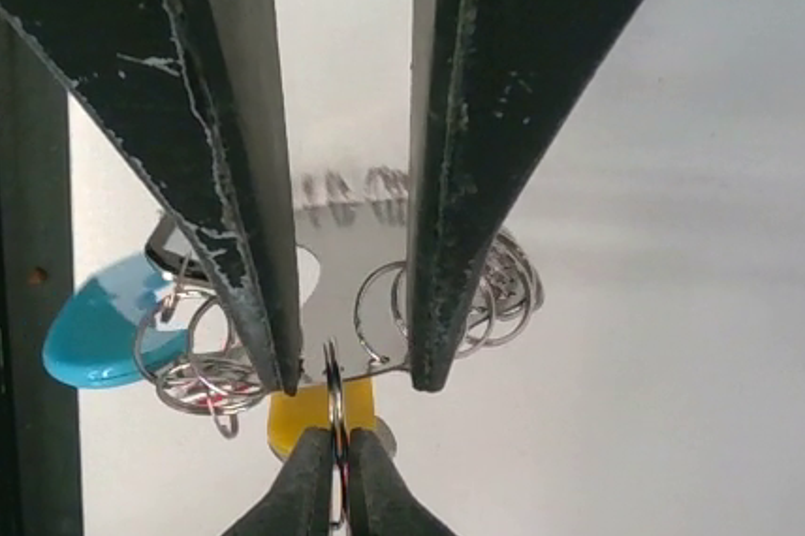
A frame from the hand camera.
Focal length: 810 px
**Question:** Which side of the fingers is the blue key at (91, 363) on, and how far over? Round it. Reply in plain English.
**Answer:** The side-to-side move that centers the gripper on the blue key at (91, 363) is 6 cm left.

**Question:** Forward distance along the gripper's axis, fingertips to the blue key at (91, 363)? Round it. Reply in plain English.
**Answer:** For the fingertips to be even with the blue key at (91, 363), the arm must advance 4 cm.

